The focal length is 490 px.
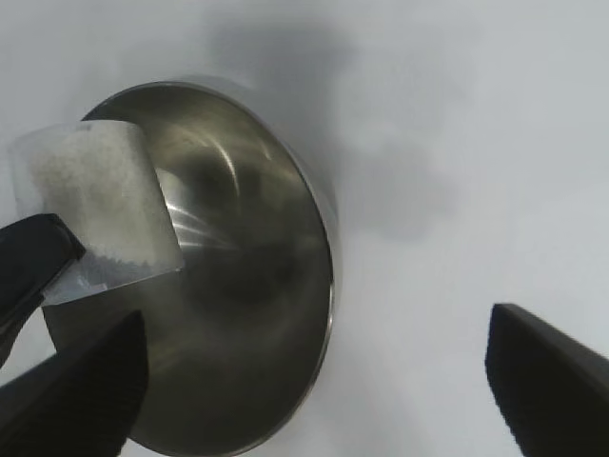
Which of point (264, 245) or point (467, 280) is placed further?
point (264, 245)

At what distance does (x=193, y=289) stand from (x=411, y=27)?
0.21m

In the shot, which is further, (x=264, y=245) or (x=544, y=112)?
(x=264, y=245)

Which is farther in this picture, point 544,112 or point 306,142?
point 306,142

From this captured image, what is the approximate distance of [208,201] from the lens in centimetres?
31.5

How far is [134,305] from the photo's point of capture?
0.31 m

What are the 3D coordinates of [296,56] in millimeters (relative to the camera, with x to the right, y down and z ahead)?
(-7, -101, 305)

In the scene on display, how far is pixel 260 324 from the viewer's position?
11.87 inches

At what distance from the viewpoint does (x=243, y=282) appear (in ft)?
1.02

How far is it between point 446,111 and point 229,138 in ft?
0.41

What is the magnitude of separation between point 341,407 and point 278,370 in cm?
4.5

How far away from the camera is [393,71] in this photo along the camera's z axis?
28.2 cm

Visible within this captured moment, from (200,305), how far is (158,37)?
189 millimetres

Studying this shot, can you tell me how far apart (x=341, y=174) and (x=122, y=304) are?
0.16 m

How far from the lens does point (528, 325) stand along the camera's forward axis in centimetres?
10.5

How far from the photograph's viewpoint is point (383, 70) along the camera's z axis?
285mm

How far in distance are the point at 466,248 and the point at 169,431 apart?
0.19m

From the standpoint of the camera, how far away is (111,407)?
103 millimetres

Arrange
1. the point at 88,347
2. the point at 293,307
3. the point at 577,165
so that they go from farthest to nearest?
the point at 293,307, the point at 577,165, the point at 88,347

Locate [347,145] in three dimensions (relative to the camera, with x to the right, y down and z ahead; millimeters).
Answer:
(24, -43, 291)

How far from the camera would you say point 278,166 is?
0.29 meters

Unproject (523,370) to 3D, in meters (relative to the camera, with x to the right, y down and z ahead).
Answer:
(0.046, 0.032, 0.104)

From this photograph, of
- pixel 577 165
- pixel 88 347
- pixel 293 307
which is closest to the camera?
pixel 88 347
